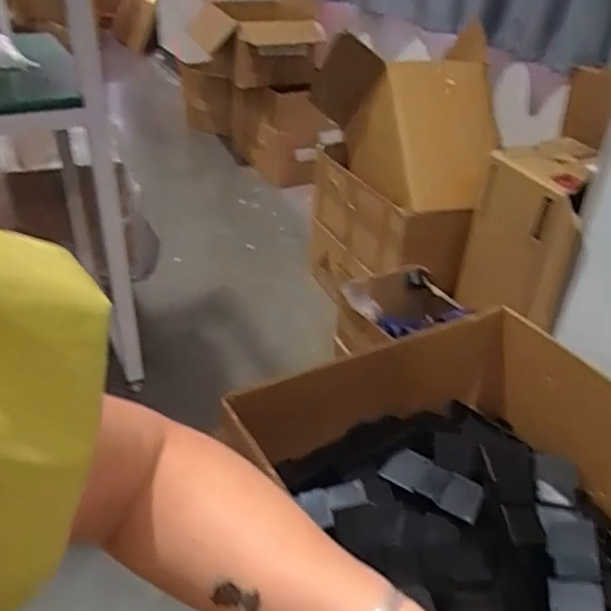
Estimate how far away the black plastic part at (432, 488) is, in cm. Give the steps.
Edge pixels: (386, 461), (480, 508)
Actual size ≈ 17.7 cm
Size in pixels = √((480 - 386)² + (508 - 461)²) = 105 px
Focal length ≈ 610 px
Depth = focal length × actual size / size in pixels = 610 × 17.7 / 105 = 102.8 cm
